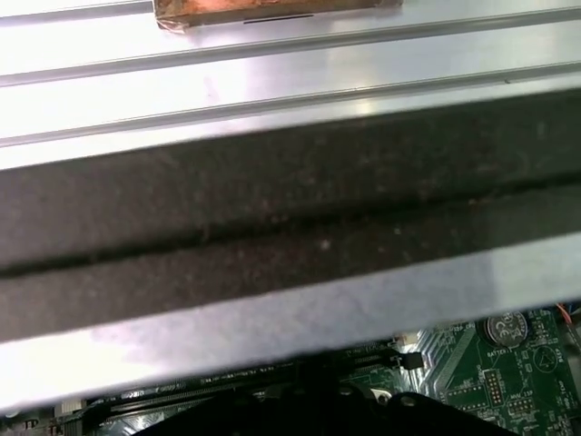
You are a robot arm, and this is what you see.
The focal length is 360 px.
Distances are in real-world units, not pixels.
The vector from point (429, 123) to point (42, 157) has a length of 238 mm.
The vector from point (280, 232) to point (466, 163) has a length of 17 mm.
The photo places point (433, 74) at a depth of 232 mm.
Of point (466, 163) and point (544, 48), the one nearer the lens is point (466, 163).
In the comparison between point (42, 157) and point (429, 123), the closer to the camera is point (429, 123).
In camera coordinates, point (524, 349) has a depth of 177 mm.
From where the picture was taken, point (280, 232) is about 29 mm away.
